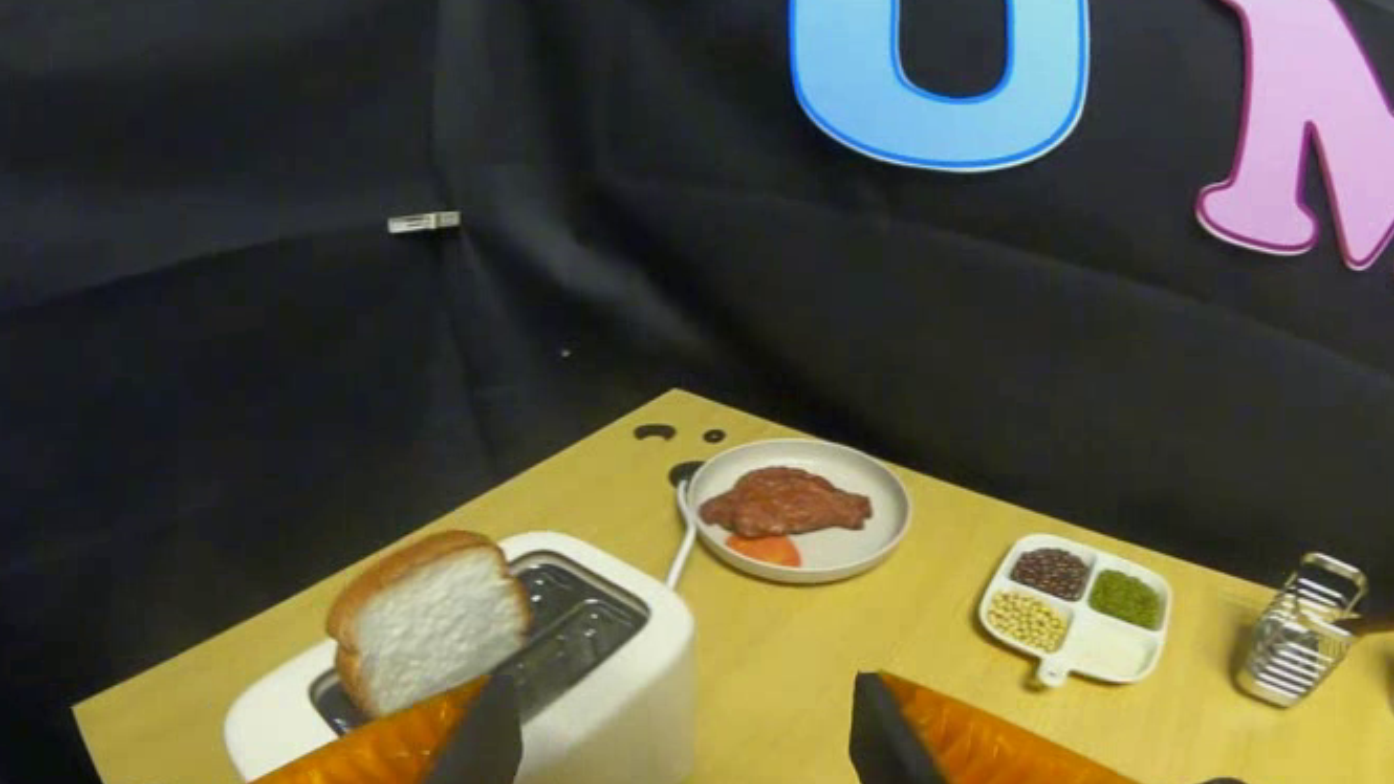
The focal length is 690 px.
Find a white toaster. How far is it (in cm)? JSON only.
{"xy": [602, 726], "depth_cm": 24.1}
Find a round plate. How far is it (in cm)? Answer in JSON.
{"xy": [873, 543], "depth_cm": 57.9}
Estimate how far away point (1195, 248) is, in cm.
47.5
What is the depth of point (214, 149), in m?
0.604
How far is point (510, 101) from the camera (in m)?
0.810
